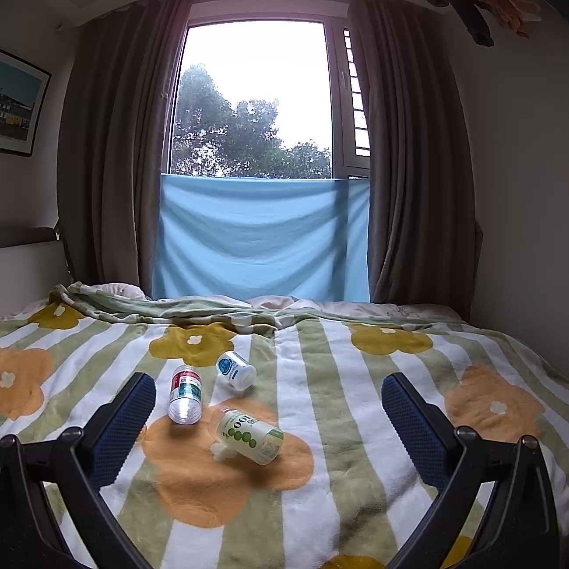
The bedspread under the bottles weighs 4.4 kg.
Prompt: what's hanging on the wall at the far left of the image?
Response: It's a framed picture.

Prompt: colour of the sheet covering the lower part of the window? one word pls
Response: Blue

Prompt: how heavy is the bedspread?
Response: The bedspread weighs 4.4 kg.

Prompt: What is the maximum extent of the object at <236, 371> (centimetres)? Tell me briefly.
Response: Probably 9.0 cm.

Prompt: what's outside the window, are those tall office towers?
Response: No, those are trees outside the window.

Prompt: gripper aperture needed for the object at <236, 371> (centimetres)? Tell me briefly.
Response: Roughly 5.7 cm.

